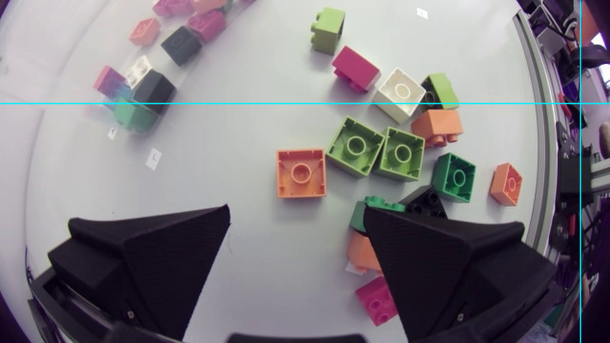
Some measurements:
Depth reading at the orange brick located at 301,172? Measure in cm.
14.5 centimeters

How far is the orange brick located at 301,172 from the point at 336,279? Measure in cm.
8.6 centimeters

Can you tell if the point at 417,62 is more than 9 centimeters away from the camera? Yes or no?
yes

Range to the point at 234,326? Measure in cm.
13.8 centimeters

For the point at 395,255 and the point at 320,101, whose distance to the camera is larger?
the point at 320,101

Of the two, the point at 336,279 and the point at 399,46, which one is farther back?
the point at 399,46

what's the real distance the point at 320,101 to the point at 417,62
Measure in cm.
11.1 centimeters

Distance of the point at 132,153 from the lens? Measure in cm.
17.5 centimeters

